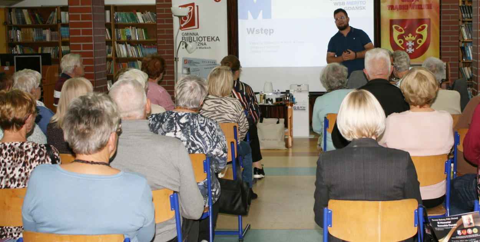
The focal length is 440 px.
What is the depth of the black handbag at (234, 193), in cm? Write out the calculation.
Endpoints: (237, 175), (237, 215)
Real size ≈ 26.3 cm
Apparent size = 215 - 175 = 40 px
Distance = focal length * real size / apparent size = 440 * 26.3 / 40 = 289.3 cm
